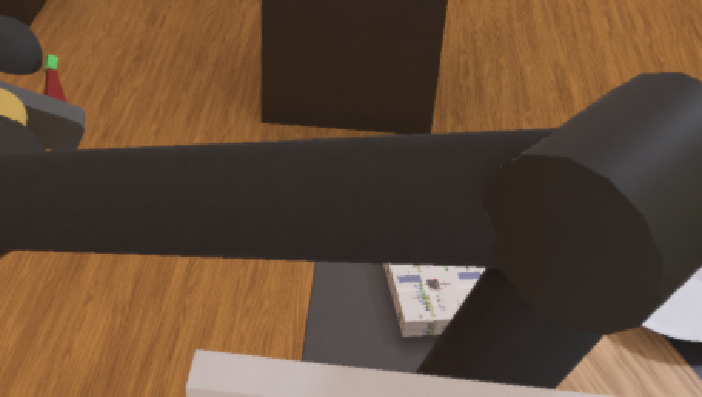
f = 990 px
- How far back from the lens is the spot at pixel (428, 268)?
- About 1131 millimeters
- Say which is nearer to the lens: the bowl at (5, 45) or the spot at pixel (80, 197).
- The spot at pixel (80, 197)
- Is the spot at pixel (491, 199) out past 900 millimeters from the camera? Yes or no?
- No
